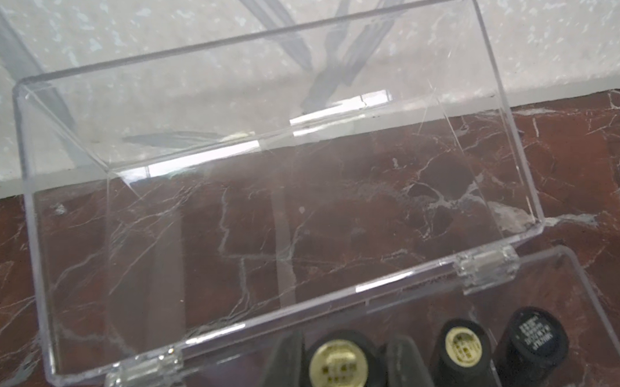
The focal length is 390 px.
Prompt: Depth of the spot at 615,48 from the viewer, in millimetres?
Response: 345

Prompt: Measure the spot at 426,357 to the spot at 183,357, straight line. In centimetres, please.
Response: 8.4

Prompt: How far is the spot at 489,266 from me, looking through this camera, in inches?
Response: 5.5

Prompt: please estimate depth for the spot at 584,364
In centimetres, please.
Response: 20.5

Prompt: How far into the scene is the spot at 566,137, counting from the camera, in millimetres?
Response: 297

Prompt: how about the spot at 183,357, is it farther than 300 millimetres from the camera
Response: No

